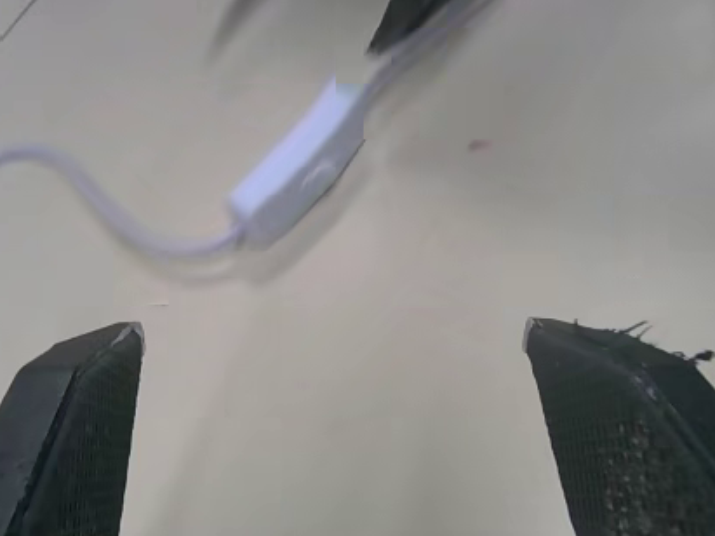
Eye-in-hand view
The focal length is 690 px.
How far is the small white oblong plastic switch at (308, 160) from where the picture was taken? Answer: 9 inches
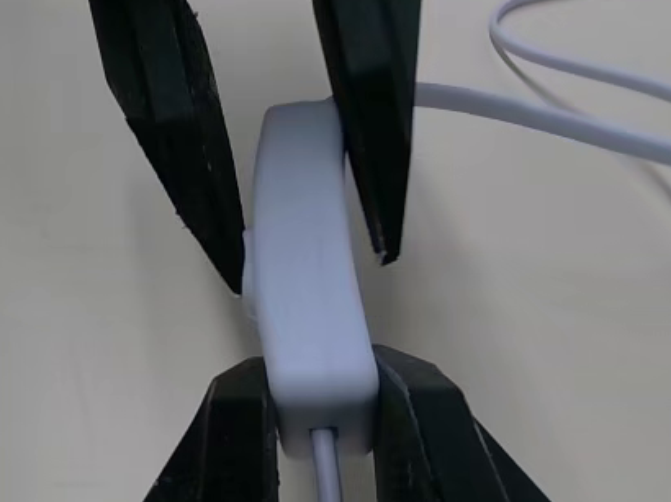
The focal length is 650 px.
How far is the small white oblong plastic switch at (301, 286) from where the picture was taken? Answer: 4 inches
